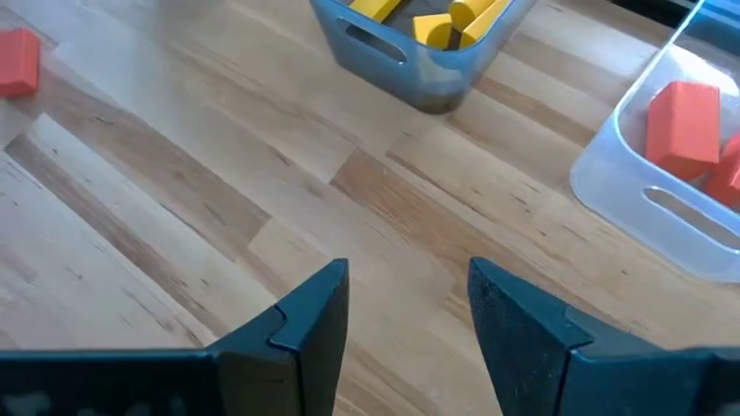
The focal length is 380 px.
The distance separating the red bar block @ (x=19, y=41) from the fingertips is 435mm.
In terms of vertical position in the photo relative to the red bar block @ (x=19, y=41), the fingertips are further down.
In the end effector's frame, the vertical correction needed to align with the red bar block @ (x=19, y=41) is 80mm up.
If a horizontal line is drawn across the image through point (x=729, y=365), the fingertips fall above it.
